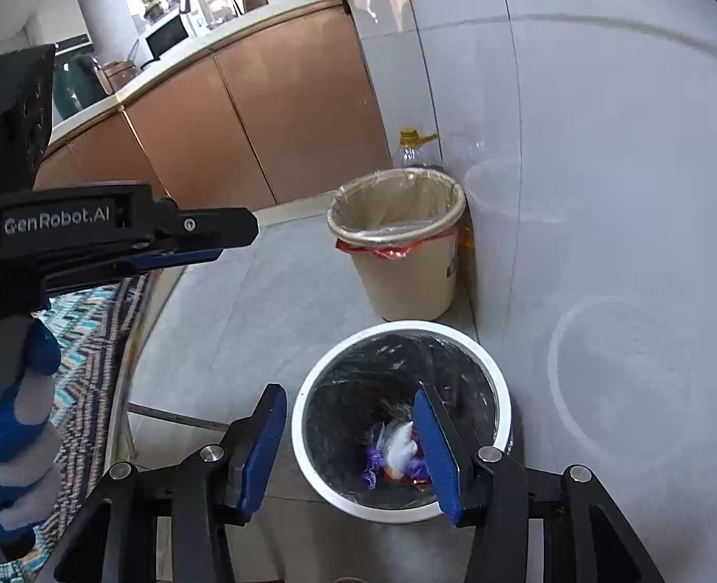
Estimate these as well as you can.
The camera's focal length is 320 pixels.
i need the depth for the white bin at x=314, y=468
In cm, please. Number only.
29.7
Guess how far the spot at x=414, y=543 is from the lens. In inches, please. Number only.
15.5
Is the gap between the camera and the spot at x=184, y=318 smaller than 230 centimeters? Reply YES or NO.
YES
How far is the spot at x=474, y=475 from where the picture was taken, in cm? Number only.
6.8
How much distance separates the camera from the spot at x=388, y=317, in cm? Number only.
72.3
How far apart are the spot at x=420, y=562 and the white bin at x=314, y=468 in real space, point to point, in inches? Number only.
11.6
